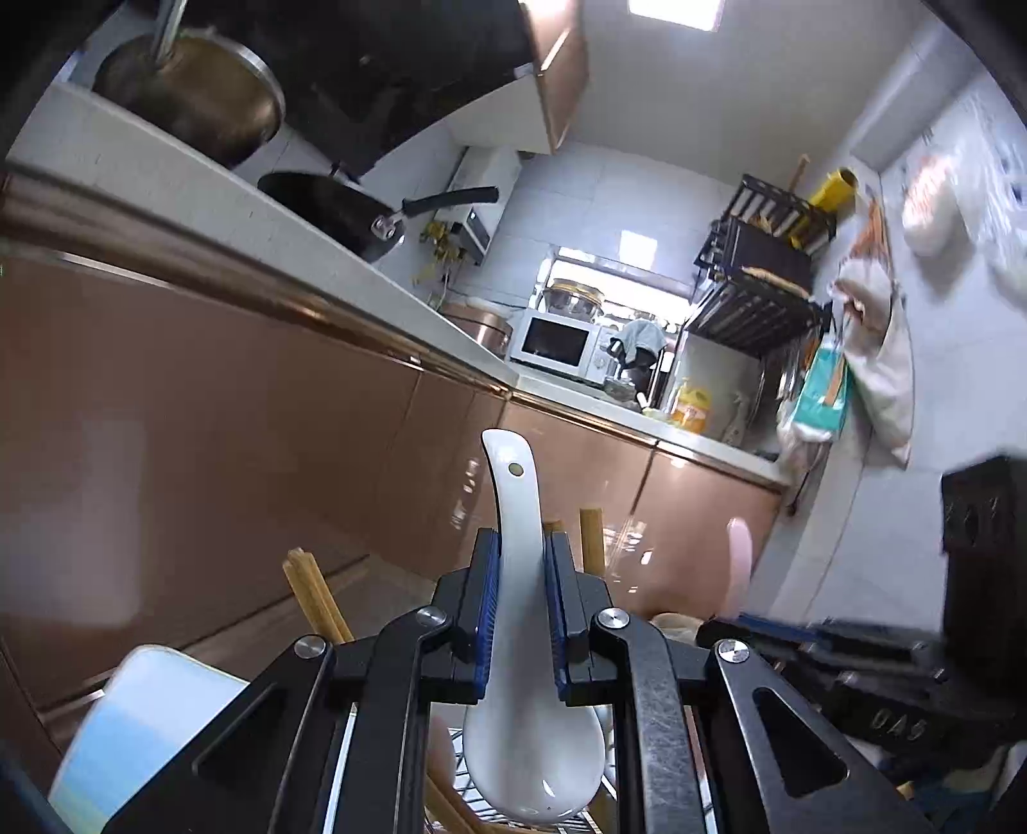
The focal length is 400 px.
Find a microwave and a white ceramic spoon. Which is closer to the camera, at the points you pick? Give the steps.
Microwave: pixel (554, 342), depth ~ 165.7 cm
White ceramic spoon: pixel (536, 754), depth ~ 8.0 cm
Depths: 8.0 < 165.7
Closer: white ceramic spoon
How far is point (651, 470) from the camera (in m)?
1.083
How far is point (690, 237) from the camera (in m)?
1.579
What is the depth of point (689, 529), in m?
1.066
